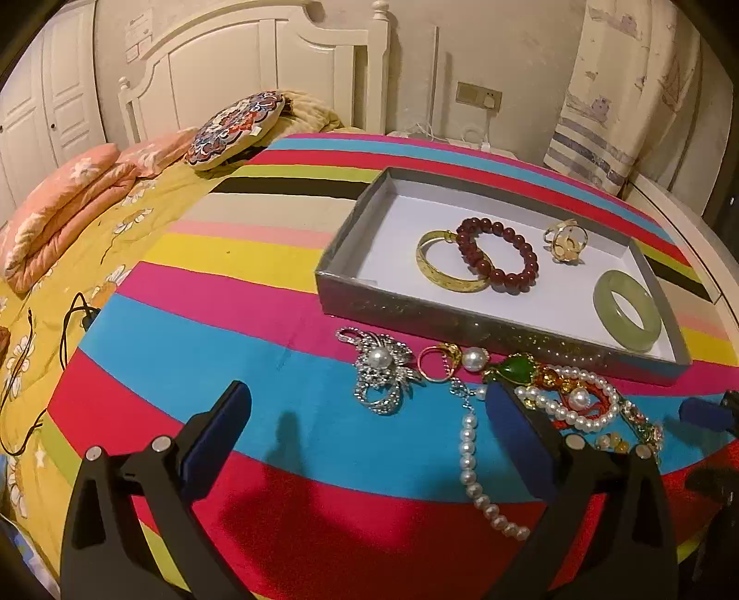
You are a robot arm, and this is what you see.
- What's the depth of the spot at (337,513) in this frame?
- approx. 101mm
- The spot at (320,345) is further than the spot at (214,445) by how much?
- approx. 87mm
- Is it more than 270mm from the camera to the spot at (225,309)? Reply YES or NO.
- NO
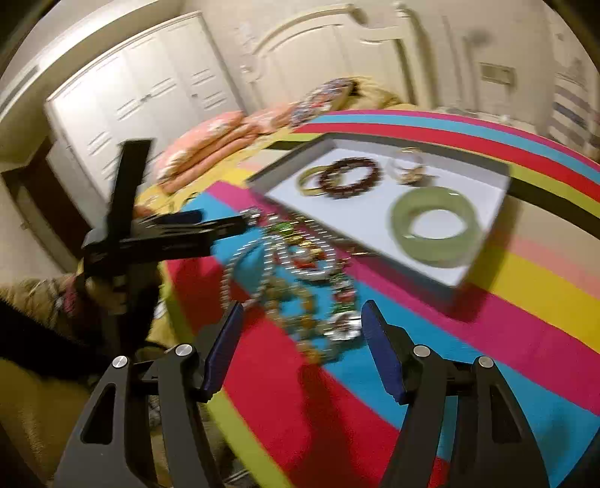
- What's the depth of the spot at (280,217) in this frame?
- approx. 258mm
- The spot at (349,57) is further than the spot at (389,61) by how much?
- approx. 138mm
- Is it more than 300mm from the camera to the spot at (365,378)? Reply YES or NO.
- NO
